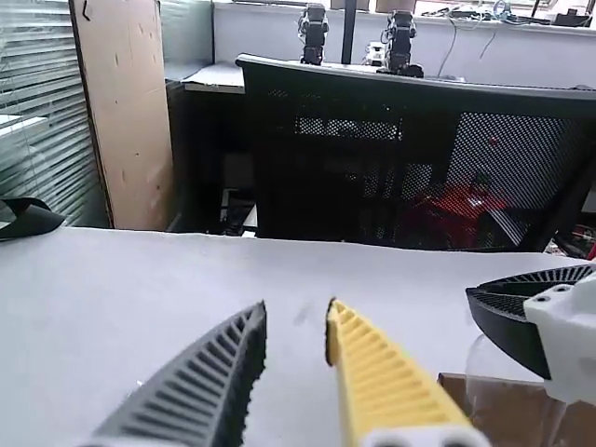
I want to know how far the surface at (542, 37) is from the camera. I need it in centimeters. Tell me briefly.
Answer:
Close to 217.1 cm.
So is the surface at (459, 226) further from the camera than 110 cm, would you say? Return a boolean.
Answer:
False
What's the camera's distance to the surface at (93, 398) in centimeters? Tell me briefly.
Answer:
Roughly 29.0 cm from the viewpoint.
